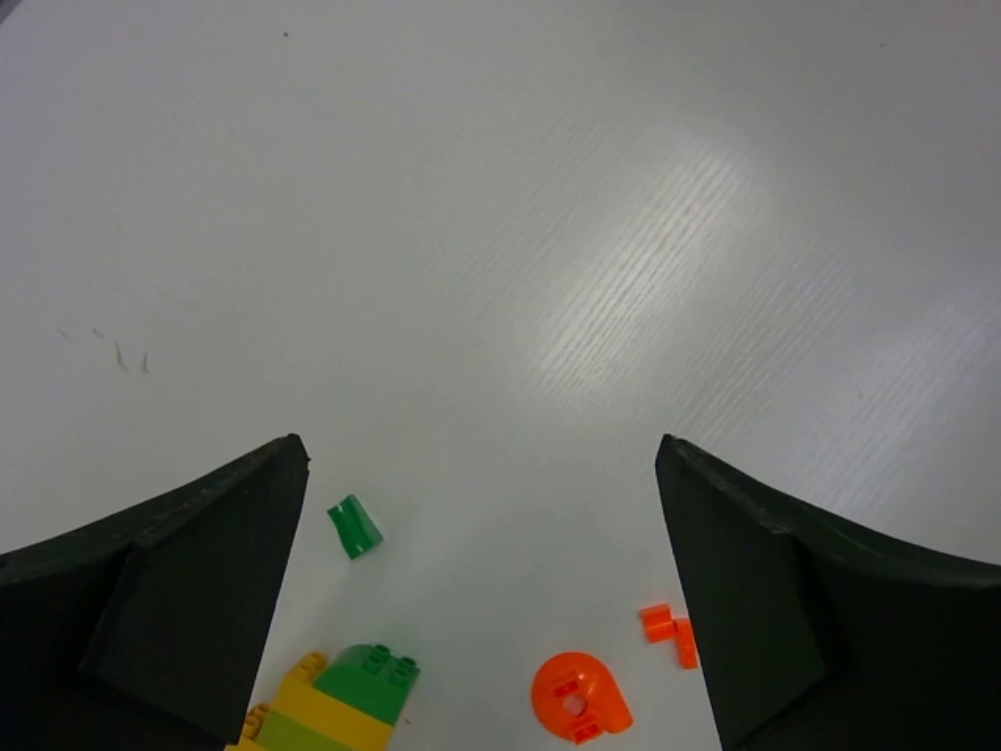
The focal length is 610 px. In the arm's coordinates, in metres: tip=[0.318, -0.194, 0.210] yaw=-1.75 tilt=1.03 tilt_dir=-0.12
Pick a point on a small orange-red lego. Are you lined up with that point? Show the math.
Small orange-red lego: at (579, 703)
Spot straight below the gripper: (529, 464)
Error right in the picture ~ 0.024 m
Error up in the picture ~ -0.128 m
Picture right, in the arm's axes = (cos(yaw), sin(yaw)) = (cos(-1.75), sin(-1.75)) = (-0.178, -0.984)
Picture up, in the arm's axes = (-sin(yaw), cos(yaw)) = (0.984, -0.178)
Move = error right * picture right + error up * picture up = 0.024 * (-0.178, -0.984) + (-0.128) * (0.984, -0.178) = (-0.130, -0.001) m
New position = tip + move = (0.318, -0.194) + (-0.130, -0.001) = (0.188, -0.195) m
Length of the move = sqrt((-0.130)**2 + (-0.001)**2) = 0.130 m
Lined up (within 0.02 m)? 0.130 >= 0.02, so no
